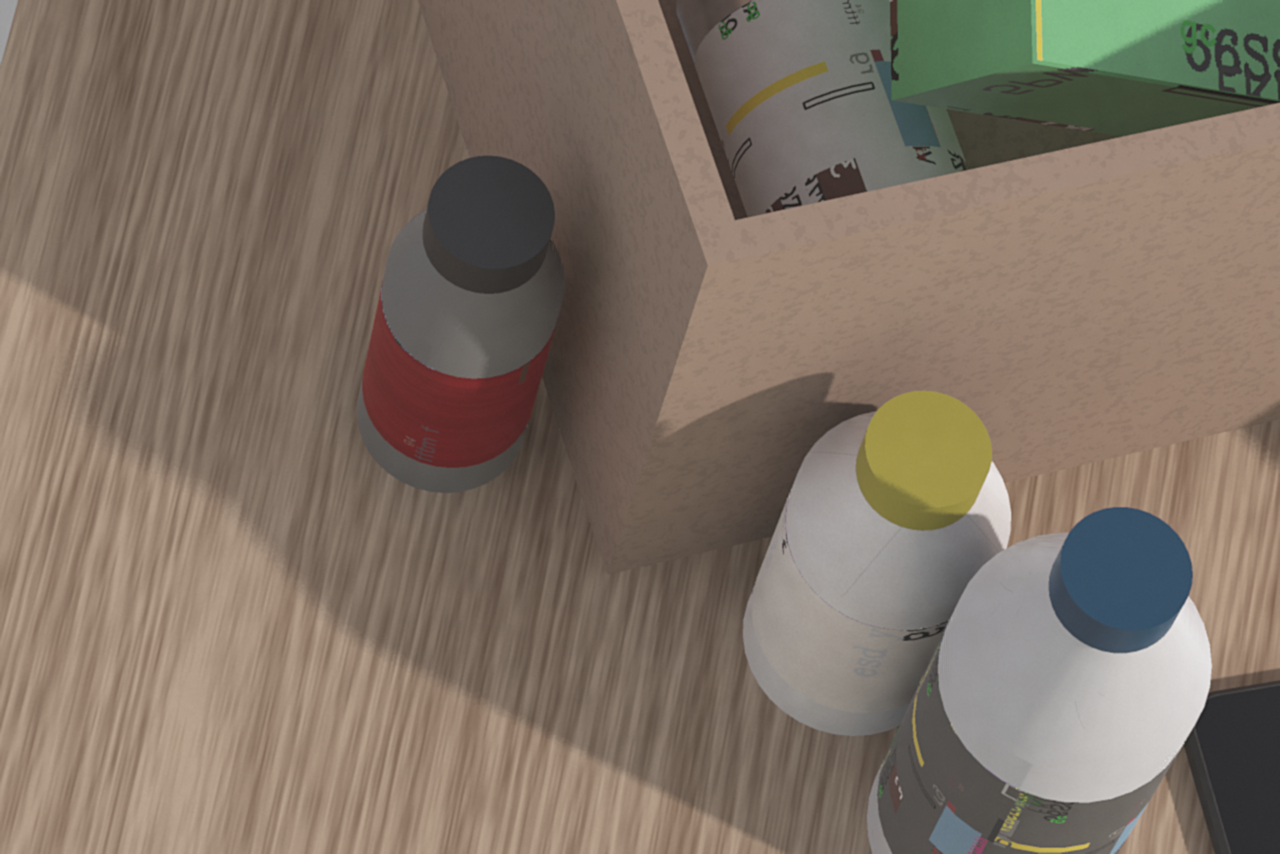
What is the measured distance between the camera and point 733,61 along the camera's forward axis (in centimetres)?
138.8

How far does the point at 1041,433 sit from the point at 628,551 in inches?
4.26

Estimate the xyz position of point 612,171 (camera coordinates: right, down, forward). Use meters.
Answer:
(-0.006, -0.060, 1.283)

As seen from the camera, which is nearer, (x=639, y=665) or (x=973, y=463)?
(x=973, y=463)

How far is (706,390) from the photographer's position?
1.285 m

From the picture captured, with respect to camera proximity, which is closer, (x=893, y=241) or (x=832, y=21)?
(x=893, y=241)

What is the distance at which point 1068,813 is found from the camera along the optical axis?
1.266m

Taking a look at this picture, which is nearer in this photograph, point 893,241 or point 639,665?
point 893,241

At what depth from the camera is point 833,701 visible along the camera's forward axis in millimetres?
1345

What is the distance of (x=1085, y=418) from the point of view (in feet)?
4.512

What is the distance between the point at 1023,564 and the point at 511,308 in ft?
0.462

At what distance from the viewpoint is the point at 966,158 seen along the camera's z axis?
1435mm

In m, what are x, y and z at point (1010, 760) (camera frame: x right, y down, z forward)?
(0.084, 0.076, 1.250)

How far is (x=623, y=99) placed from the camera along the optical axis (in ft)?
4.132

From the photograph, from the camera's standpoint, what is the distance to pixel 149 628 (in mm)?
1349

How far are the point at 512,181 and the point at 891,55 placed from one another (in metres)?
0.101

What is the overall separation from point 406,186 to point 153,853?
19.5 centimetres

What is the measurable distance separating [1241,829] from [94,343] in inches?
12.24

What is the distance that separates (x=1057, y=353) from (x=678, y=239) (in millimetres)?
132

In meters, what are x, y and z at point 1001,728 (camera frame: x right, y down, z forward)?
(0.082, 0.068, 1.245)

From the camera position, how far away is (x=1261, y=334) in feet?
4.462
